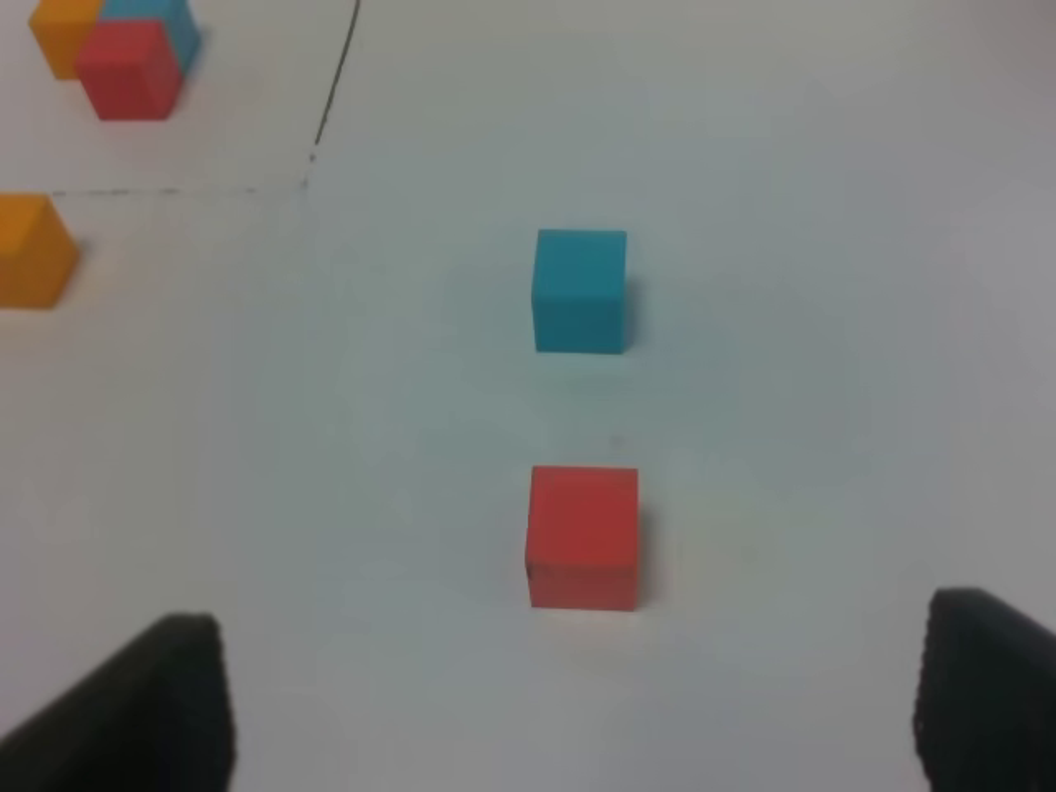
To switch this shot from landscape to portrait, suppose you rotate it a quarter turn to the right, clockwise. Would the orange block at pixel <38, 251> then sit above or below the red block at pixel <581, 548>?
above
If I drag the red block at pixel <581, 548> straight away from the teal-blue block at pixel <185, 37>, which way does it move in the image, left or right?
right
Suppose the image is mirrored across its vertical midline. Is the teal-blue block at pixel <185, 37> then right or left of centre?
right
Which horizontal direction in the camera image points from the teal-blue cube at pixel <581, 264> toward the orange block at pixel <38, 251>: left or right?
left
Picture a shutter sliding down over the image from the top. Which gets covered first: the teal-blue block at pixel <185, 37> or the teal-blue cube at pixel <581, 264>?
the teal-blue block
